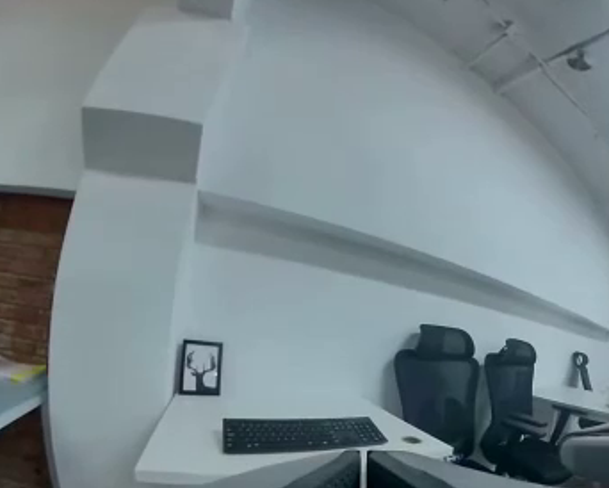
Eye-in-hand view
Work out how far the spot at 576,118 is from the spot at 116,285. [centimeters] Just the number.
317.9
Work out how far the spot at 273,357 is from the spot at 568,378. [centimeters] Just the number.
295.6
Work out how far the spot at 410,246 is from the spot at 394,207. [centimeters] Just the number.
19.0
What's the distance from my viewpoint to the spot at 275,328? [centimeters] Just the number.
106.3
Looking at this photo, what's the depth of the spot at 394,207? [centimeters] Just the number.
117.9
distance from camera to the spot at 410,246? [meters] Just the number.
1.159
